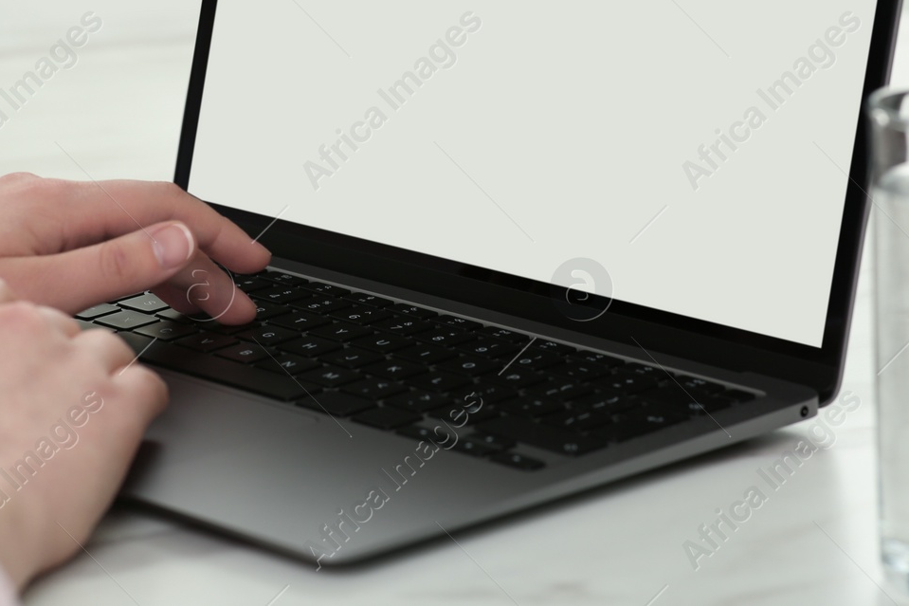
What is the depth value of the laptop keyboard at pixel column 419, row 370?
Approx. 82.4 centimeters
